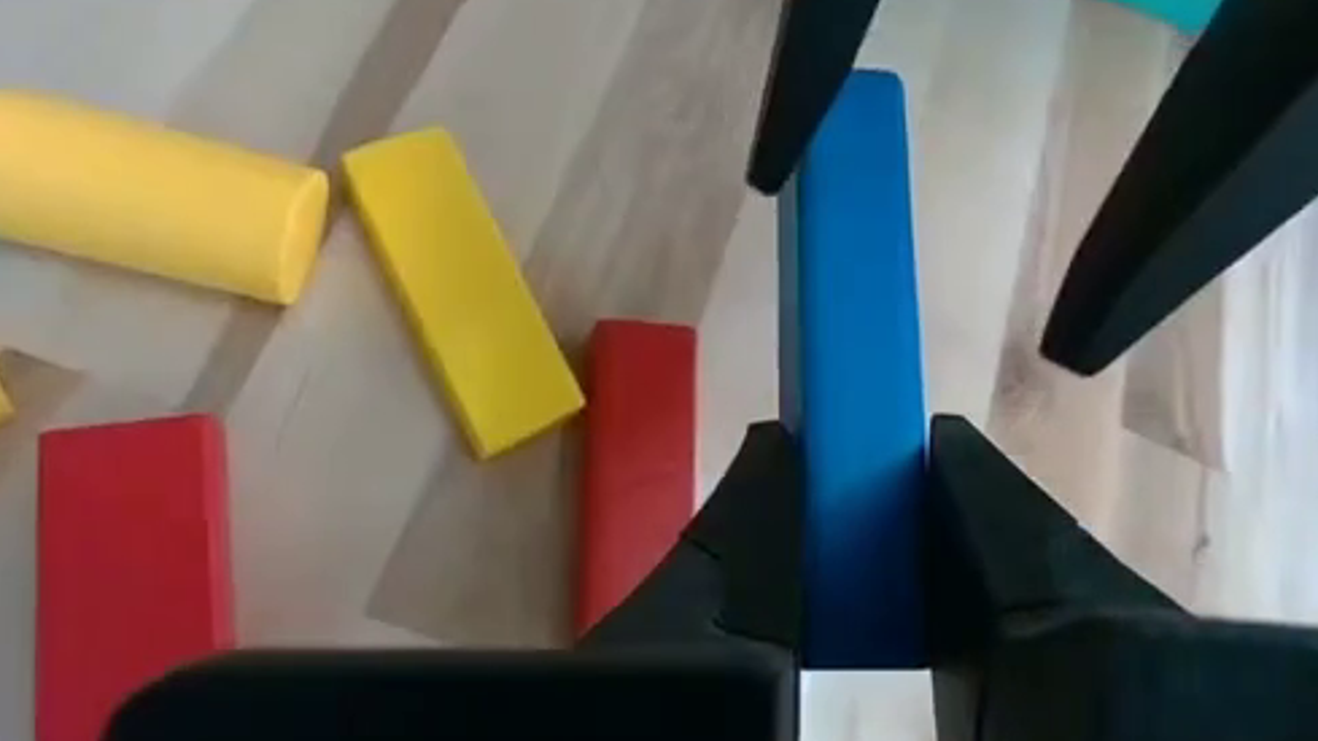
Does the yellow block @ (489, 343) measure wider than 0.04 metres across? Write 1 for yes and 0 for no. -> 0
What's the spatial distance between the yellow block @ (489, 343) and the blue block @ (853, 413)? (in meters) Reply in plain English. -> Straight line: 0.114 metres.
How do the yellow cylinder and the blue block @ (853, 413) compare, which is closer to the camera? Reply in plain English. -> The blue block.
